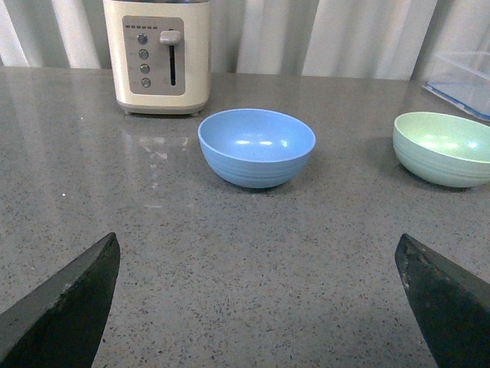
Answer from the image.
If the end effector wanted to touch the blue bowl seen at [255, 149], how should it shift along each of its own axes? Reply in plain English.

The TCP reaches the blue bowl seen at [255, 149] after a tool-frame translation of 3.5 cm to the right, 12.3 cm down and 32.6 cm forward.

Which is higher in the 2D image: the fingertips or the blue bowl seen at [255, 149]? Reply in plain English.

The blue bowl seen at [255, 149] is higher in the 2D image.

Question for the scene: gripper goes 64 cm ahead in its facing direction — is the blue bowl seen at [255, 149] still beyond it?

nope

